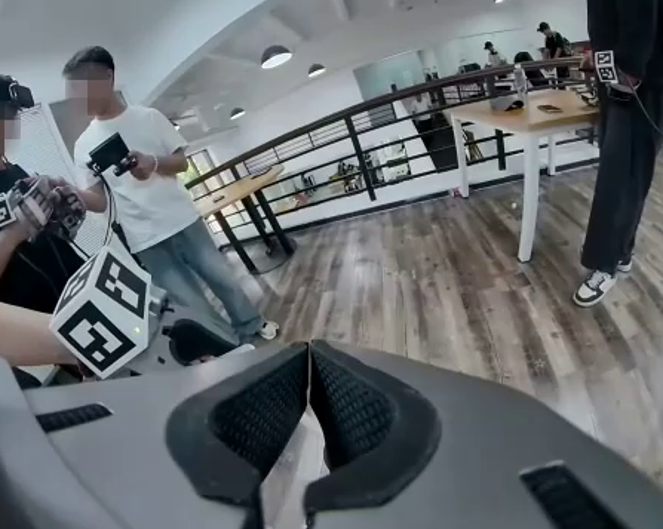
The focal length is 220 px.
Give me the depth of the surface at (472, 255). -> That's 129.4 centimetres.
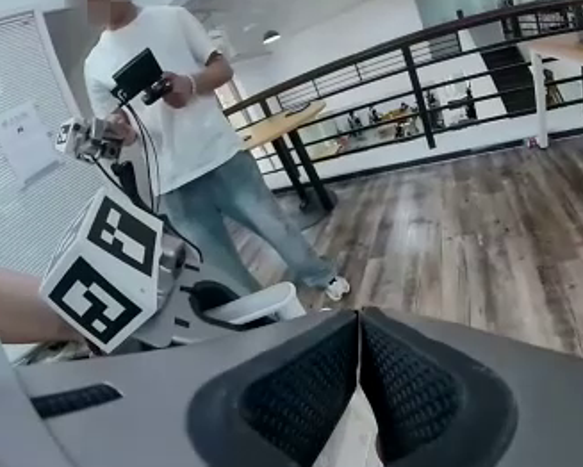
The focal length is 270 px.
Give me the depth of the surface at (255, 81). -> That's 771.7 centimetres.
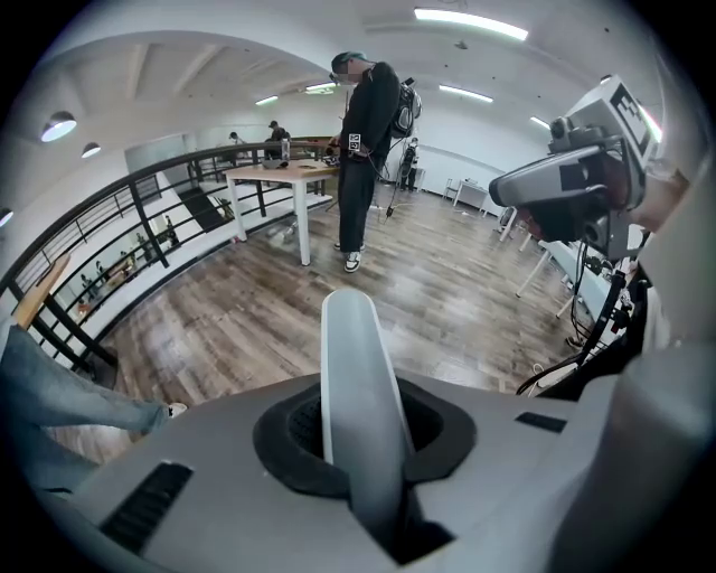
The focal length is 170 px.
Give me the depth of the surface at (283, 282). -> That's 127.3 centimetres.
